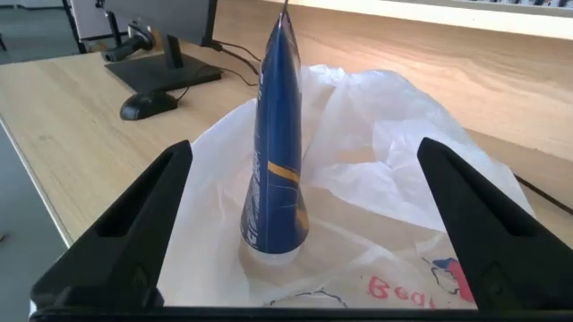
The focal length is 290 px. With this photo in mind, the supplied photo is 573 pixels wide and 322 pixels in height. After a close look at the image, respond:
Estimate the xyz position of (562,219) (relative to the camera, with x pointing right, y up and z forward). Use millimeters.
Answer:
(301, -64, 314)

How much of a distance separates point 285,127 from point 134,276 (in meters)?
0.103

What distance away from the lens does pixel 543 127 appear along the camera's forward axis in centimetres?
39.3

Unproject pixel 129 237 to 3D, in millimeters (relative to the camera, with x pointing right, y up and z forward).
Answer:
(-39, -19, 73)

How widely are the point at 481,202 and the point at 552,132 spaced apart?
43.2 centimetres

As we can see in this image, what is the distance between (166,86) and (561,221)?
2.059ft

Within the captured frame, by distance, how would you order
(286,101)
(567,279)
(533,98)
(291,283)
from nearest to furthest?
(567,279) < (286,101) < (291,283) < (533,98)

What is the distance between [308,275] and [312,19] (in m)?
0.479

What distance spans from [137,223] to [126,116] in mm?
447

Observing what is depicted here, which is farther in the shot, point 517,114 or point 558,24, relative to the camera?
point 517,114

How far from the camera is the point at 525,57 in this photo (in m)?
0.373

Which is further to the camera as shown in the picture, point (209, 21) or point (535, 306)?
point (209, 21)

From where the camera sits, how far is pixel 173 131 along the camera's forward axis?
0.441m

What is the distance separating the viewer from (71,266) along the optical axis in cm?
6.5

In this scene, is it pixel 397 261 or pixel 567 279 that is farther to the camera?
pixel 397 261

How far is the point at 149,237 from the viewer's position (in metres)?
0.082

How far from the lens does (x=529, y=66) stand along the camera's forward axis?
14.73 inches

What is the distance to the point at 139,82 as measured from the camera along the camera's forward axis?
584mm

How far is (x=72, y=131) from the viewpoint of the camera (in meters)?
0.424

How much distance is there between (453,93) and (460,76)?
0.028m

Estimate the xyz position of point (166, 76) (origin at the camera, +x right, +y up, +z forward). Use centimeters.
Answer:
(-25.1, 17.8, 61.3)

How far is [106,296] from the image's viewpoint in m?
0.062

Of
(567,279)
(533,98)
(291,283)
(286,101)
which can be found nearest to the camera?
(567,279)
